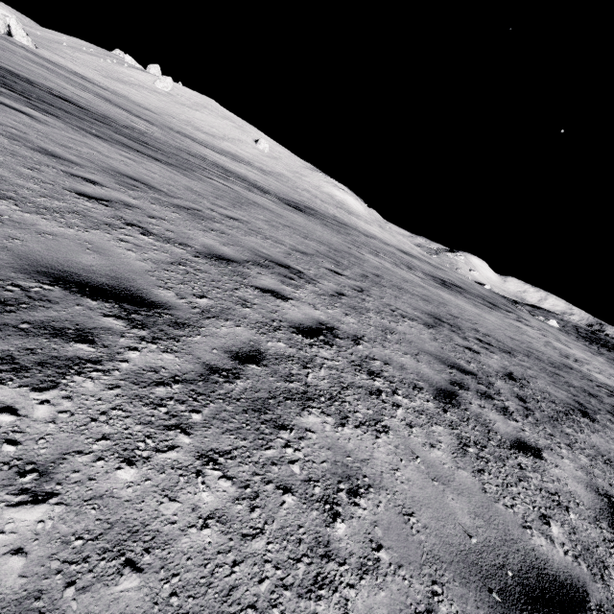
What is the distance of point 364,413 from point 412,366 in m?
2.08

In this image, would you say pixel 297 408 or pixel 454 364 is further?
pixel 454 364

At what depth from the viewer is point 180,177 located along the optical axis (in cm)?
1104

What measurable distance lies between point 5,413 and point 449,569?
2.66 metres

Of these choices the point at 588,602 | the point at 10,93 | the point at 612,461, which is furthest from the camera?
the point at 10,93

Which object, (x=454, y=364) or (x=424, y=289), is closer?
(x=454, y=364)

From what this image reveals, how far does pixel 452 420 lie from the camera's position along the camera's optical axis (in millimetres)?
3787

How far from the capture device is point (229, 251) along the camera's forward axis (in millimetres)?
5730

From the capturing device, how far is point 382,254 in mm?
22906

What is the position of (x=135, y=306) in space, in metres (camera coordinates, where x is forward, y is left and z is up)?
(2.84, 1.58, 0.00)

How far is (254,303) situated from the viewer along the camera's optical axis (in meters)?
4.16

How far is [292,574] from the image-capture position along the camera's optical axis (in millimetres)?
1489

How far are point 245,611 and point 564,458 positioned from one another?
5.09 meters

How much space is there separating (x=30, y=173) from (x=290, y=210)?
16.1m

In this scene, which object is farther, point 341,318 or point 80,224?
point 341,318

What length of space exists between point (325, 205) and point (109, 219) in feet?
172

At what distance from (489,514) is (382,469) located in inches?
40.5

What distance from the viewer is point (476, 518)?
2438 millimetres

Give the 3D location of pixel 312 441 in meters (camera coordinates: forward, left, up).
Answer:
(2.35, -0.04, -1.03)

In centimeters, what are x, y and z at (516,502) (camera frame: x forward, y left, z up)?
(289, -197, -184)

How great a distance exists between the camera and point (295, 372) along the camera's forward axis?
311 centimetres

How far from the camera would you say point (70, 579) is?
1.14m

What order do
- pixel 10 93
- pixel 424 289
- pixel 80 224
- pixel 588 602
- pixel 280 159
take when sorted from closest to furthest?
pixel 588 602
pixel 80 224
pixel 10 93
pixel 424 289
pixel 280 159
